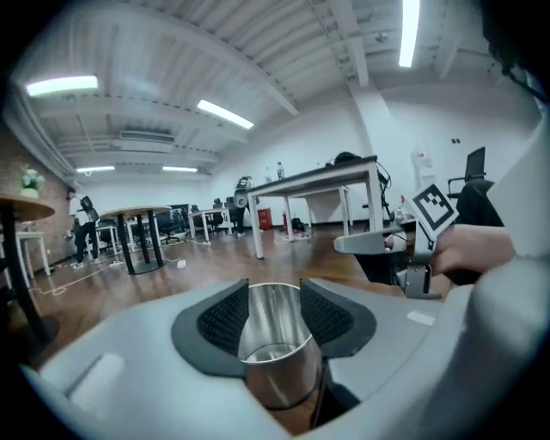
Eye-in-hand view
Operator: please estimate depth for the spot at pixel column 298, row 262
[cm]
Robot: ~116.0 cm
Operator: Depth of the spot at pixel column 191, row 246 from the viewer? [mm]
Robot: ~2450 mm
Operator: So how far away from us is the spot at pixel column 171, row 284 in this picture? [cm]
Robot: ~88.3 cm
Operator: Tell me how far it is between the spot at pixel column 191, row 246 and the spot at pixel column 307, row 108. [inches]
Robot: ~161.6 in
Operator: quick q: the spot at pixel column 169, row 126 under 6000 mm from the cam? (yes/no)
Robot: yes
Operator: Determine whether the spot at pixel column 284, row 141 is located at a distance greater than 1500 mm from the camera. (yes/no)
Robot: yes
